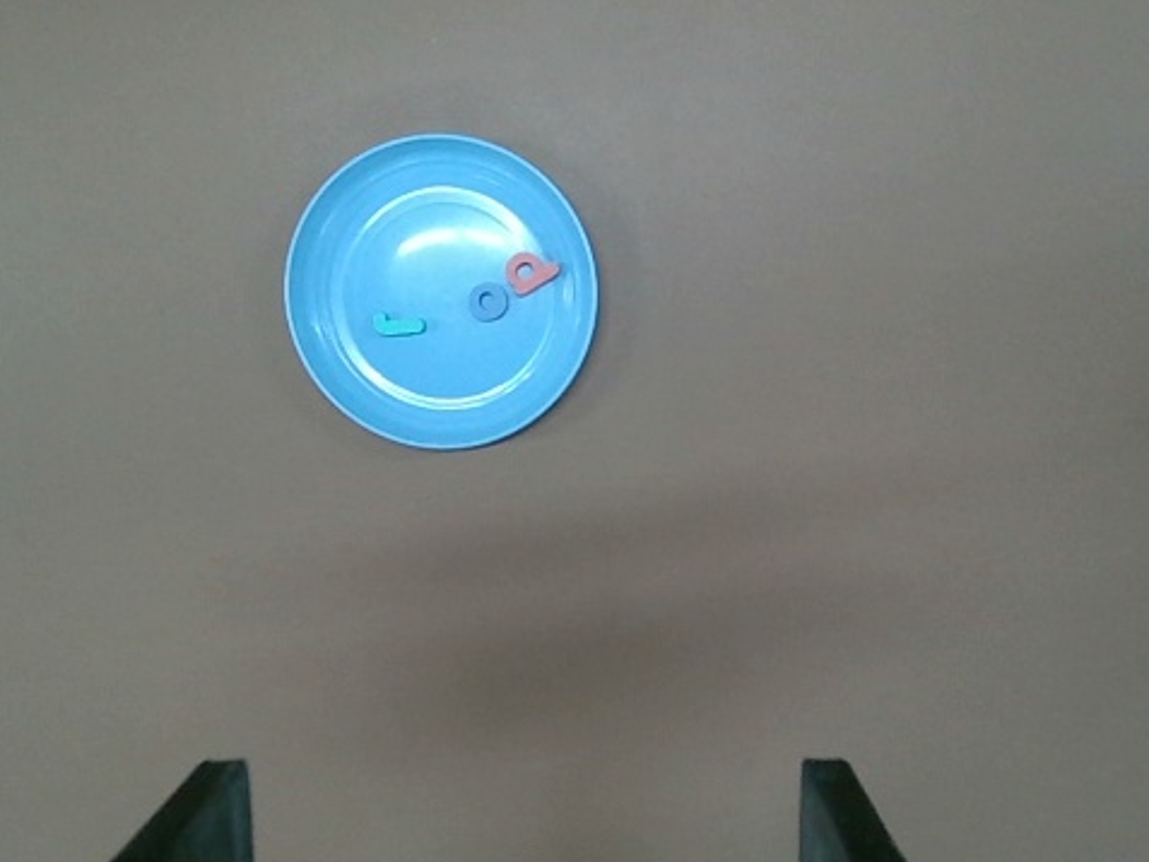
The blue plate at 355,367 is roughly 19.7 cm across.
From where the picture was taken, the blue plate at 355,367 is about 60.9 cm away.
